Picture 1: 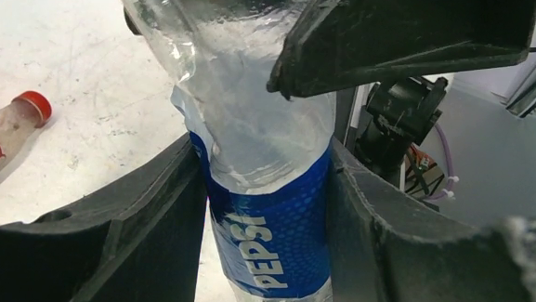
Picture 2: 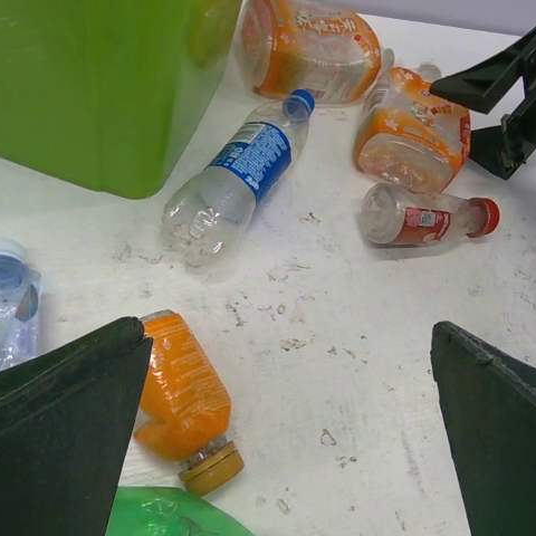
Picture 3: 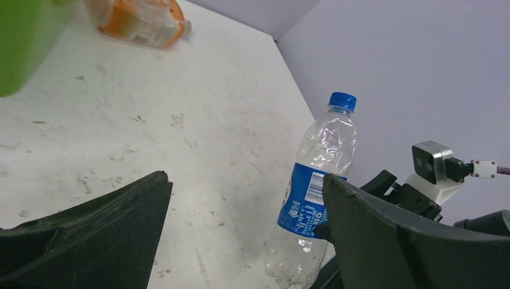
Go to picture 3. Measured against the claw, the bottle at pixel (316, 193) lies right.
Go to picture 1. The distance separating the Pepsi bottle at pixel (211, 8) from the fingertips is 74mm.
